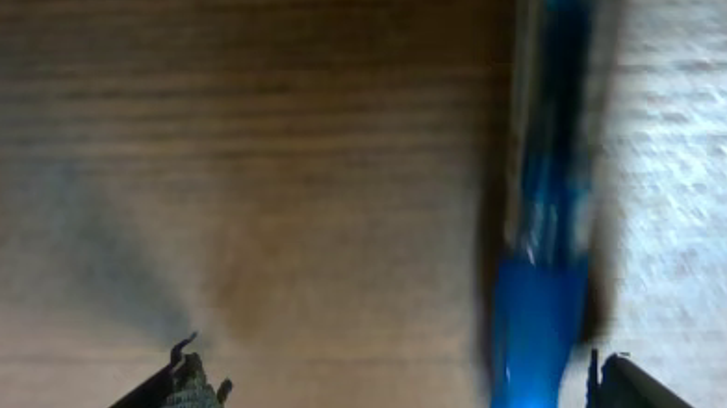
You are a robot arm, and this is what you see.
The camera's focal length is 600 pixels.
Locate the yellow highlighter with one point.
There isn't a yellow highlighter in this view.
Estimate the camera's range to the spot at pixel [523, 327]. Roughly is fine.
In this image, the depth of the spot at pixel [523, 327] is roughly 9 cm.
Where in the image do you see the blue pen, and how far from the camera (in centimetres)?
[546, 242], 8 cm
